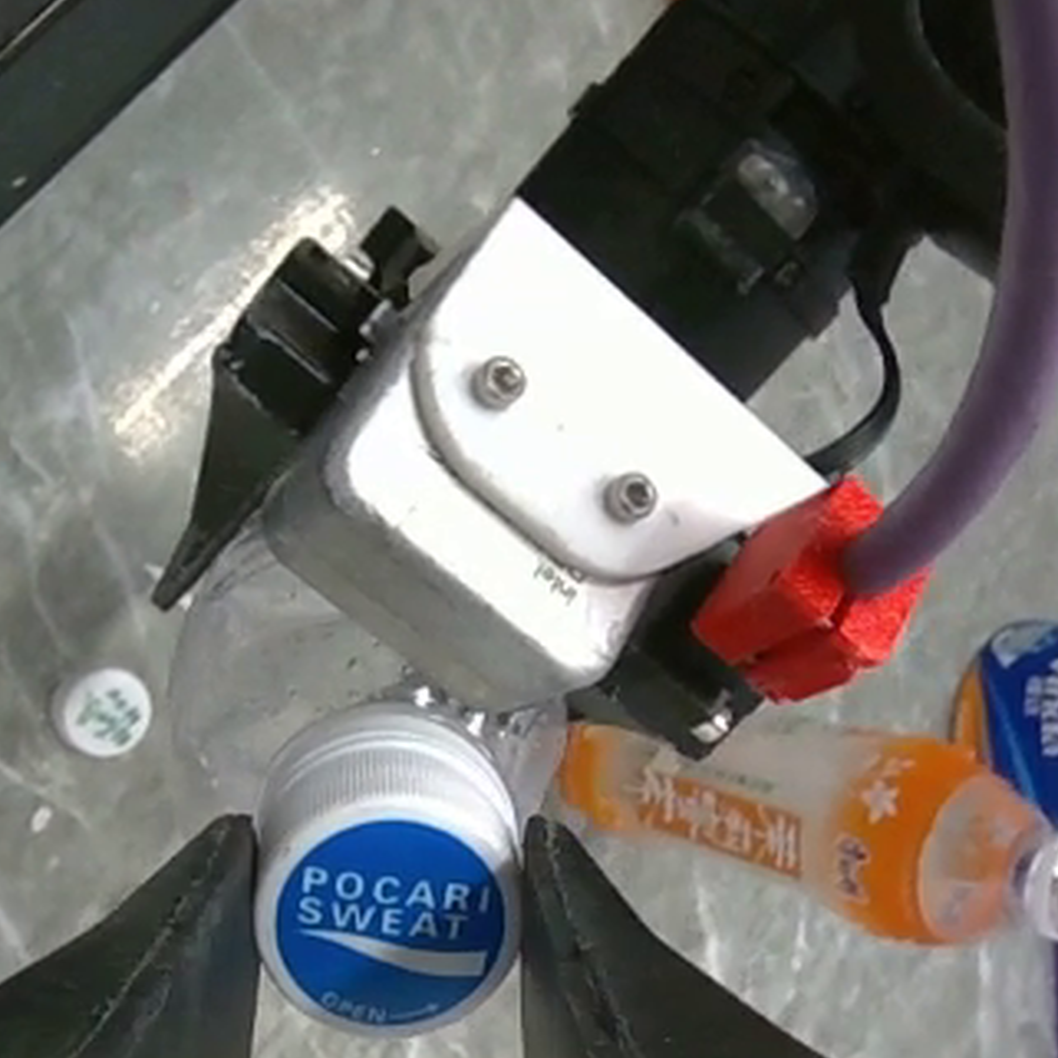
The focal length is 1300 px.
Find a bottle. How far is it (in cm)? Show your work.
Position in the image: (911, 838)
Endpoints: (846, 915), (868, 731)
Span in pixels = √((868 − 846)² + (915 − 731)²) = 185 px
True span ≈ 5.7 cm
Distance from the camera = focal length × true span / span in pixels = 1300 × 5.7 / 185 = 40.1 cm
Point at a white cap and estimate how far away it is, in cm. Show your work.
Position in the image: (383, 822)
Endpoints: (387, 703), (387, 1036)
Span in pixels = 1036 − 703 = 333 px
True span ≈ 3.7 cm
Distance from the camera = focal length × true span / span in pixels = 1300 × 3.7 / 333 = 14.4 cm
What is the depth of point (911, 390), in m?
0.596
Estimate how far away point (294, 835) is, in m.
0.134
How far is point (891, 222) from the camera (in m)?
0.203
